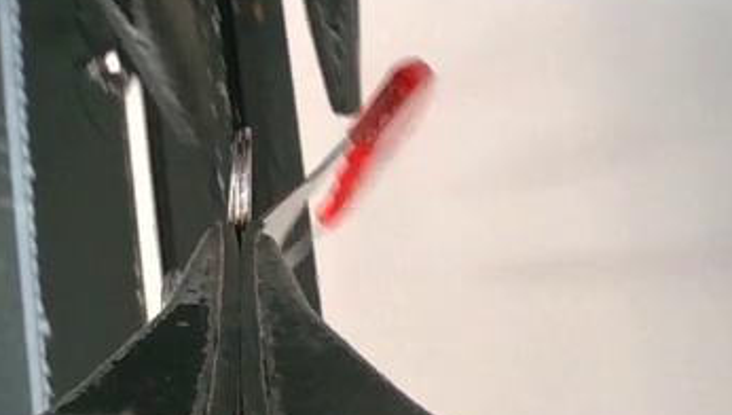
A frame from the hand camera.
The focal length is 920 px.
Query: Checking: how far is the point at (x=403, y=3) from my camera right now? (Unit: cm) Format: JSON
Result: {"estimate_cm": 50.9}
Query: Checking: how far is the point at (x=60, y=66) from my camera right now? (Unit: cm) Format: JSON
Result: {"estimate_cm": 50.2}
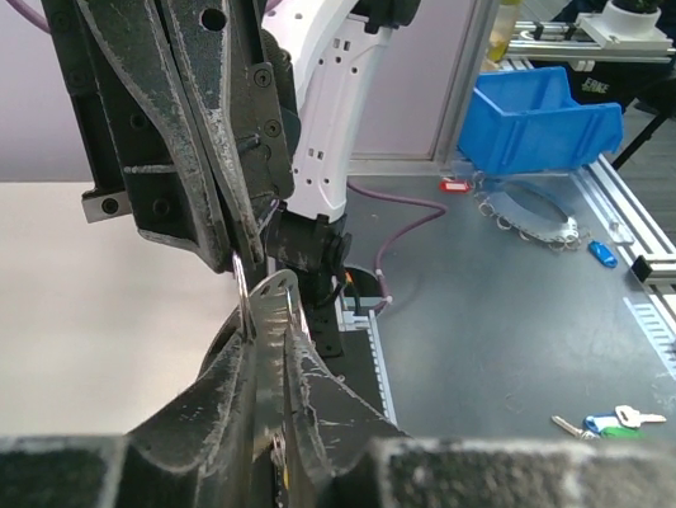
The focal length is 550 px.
Query: Checking: how far is the point at (x=335, y=163) from my camera right now? (Unit: cm) Format: JSON
Result: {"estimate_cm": 54.7}
Query: Checking: how far is the point at (x=28, y=506) from my camera right now? (Unit: cm) Format: JSON
Result: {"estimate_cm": 2.9}
